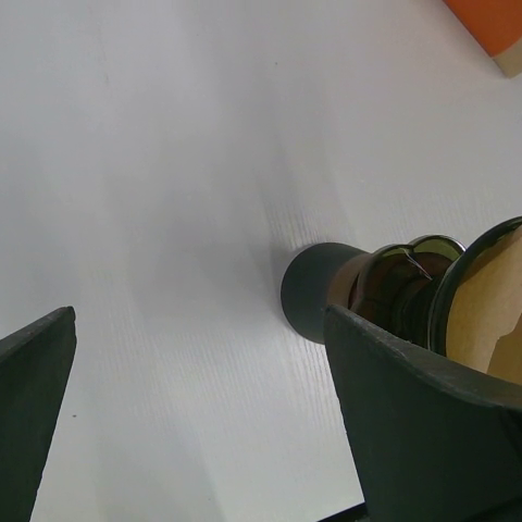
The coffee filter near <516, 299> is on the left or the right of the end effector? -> Right.
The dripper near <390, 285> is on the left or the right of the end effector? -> Right.
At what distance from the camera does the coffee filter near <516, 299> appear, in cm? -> ~15.3 centimetres.
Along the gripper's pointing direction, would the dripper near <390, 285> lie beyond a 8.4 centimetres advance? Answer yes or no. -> No.
